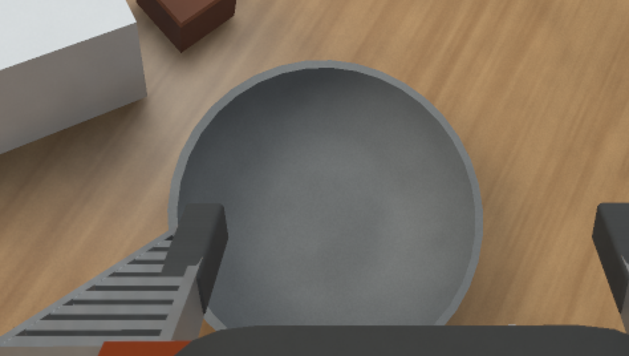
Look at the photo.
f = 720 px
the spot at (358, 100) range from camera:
276 millimetres
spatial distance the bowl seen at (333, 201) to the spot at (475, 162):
65 millimetres
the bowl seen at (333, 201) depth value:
281 millimetres
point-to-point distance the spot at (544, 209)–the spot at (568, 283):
32 millimetres
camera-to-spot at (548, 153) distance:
306 millimetres
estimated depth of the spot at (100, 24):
213 millimetres
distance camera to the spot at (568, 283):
295 millimetres
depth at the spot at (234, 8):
286 millimetres
